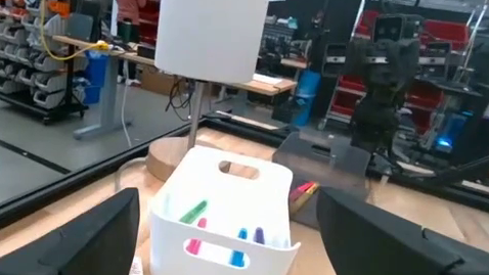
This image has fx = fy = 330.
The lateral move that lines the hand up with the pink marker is 2 cm to the left.
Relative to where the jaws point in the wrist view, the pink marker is 14 cm down.
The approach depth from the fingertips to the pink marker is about 16 cm.
